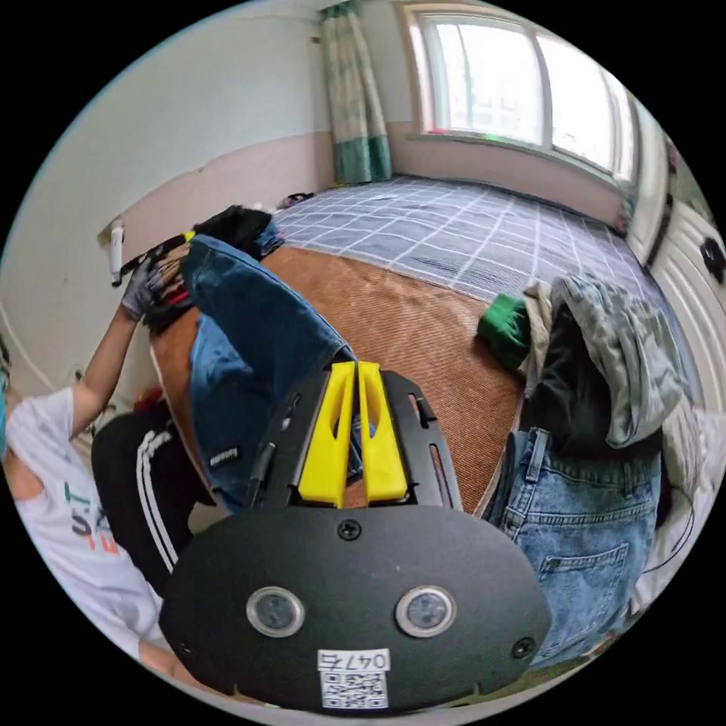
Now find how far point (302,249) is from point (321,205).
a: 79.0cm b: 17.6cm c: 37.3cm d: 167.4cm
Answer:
a
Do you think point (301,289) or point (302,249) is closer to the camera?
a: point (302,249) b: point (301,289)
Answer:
b
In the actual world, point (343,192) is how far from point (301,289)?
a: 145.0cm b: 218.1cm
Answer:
a
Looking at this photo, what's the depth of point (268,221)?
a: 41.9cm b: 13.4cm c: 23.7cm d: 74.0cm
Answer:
d
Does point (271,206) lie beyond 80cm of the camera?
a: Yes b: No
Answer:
a
